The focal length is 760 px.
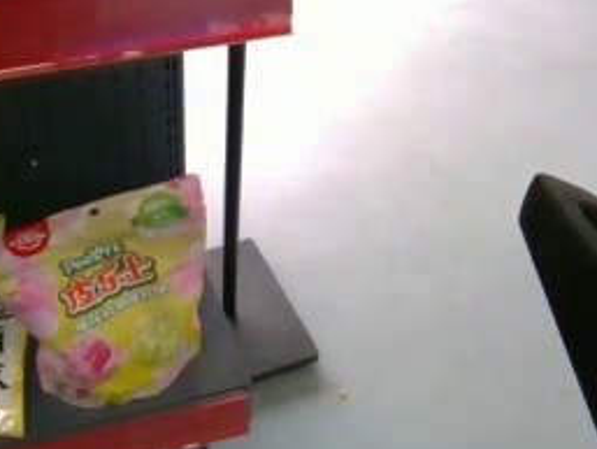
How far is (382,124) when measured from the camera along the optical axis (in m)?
2.078

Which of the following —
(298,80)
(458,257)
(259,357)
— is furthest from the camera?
(298,80)

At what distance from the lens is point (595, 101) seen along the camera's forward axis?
2.253 meters

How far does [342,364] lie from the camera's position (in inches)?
59.41

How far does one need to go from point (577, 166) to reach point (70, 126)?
1.536m

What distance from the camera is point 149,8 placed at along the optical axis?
1.260 ft

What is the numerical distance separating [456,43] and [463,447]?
4.471 ft

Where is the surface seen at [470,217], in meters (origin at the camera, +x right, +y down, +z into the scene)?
(0.386, -0.016, 1.865)

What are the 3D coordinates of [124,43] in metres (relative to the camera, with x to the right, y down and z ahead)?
(-0.090, -0.093, 0.384)

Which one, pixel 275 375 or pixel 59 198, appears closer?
pixel 59 198

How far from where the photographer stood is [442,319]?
5.337 ft

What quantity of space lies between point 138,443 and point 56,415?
0.080m

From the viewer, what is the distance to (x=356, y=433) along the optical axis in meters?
1.413

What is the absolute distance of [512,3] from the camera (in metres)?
2.593

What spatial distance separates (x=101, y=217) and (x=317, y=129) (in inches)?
58.92

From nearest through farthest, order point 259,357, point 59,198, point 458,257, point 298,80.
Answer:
point 59,198 → point 259,357 → point 458,257 → point 298,80

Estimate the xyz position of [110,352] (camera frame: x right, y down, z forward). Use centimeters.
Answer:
(-16.3, 11.0, 64.1)

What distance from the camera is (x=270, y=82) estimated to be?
2166mm

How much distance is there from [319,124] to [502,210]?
0.504 m

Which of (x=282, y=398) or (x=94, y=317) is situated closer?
(x=94, y=317)

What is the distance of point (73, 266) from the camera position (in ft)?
1.930

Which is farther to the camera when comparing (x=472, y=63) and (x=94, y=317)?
(x=472, y=63)

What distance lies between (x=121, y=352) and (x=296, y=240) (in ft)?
3.602
